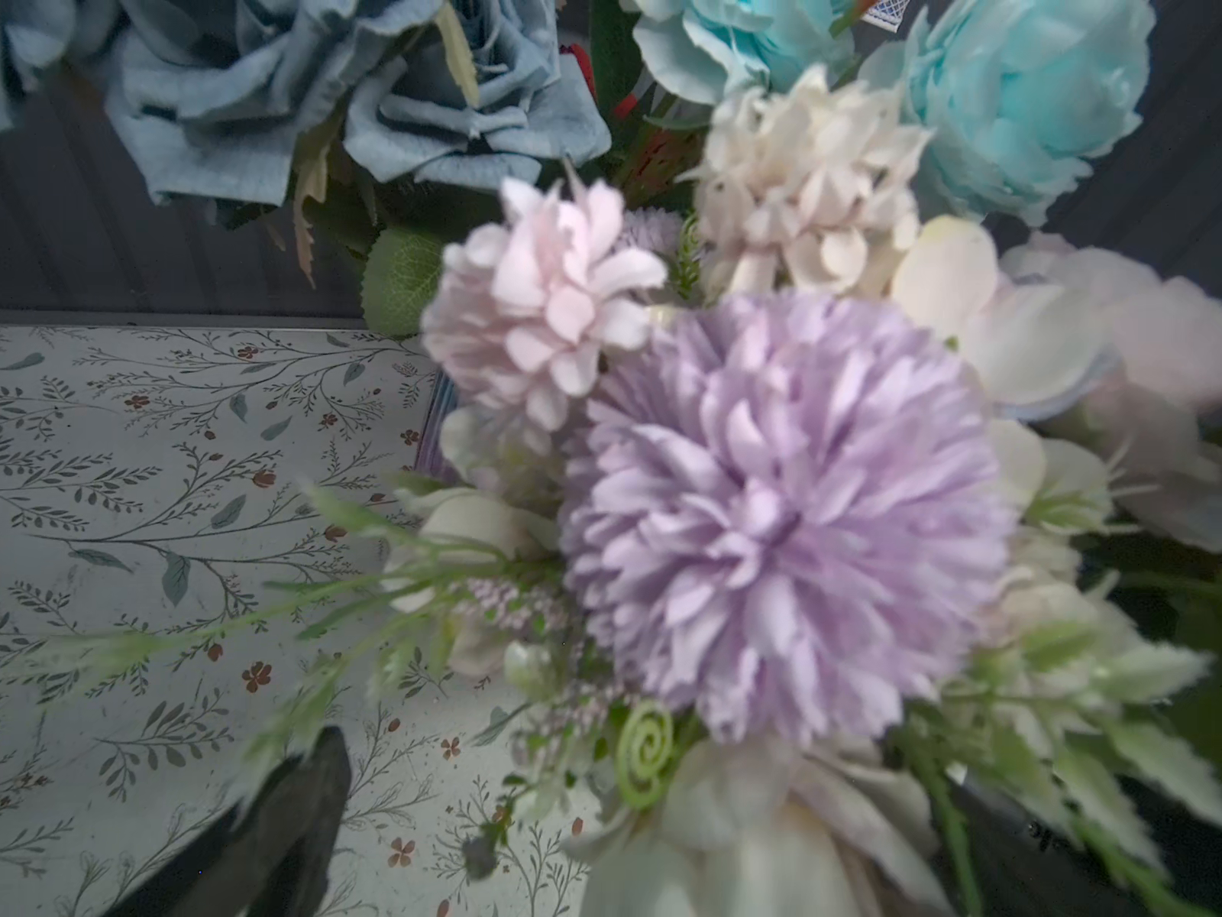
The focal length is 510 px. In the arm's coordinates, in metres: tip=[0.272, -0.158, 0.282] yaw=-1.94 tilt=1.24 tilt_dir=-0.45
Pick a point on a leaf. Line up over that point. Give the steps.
Leaf: at (470, 81)
Spot straight below the gripper: (475, 914)
Error right in the picture ≈ -0.046 m
Error up in the picture ≈ 0.113 m
Picture right, in the arm's axes = (cos(yaw), sin(yaw)) = (cos(-1.94), sin(-1.94)) = (-0.361, -0.933)
Picture up, in the arm's axes = (-sin(yaw), cos(yaw)) = (0.933, -0.361)
Move = error right × picture right + error up × picture up = -0.046 × (-0.361, -0.933) + 0.113 × (0.933, -0.361) = (0.122, 0.002) m
New position = tip + move = (0.272, -0.158) + (0.122, 0.002) = (0.394, -0.156) m
Length of the move = √(0.122² + 0.002²) = 0.122 m
Lined up before moving (within 0.02 m)? 0.122 ≥ 0.02, so no
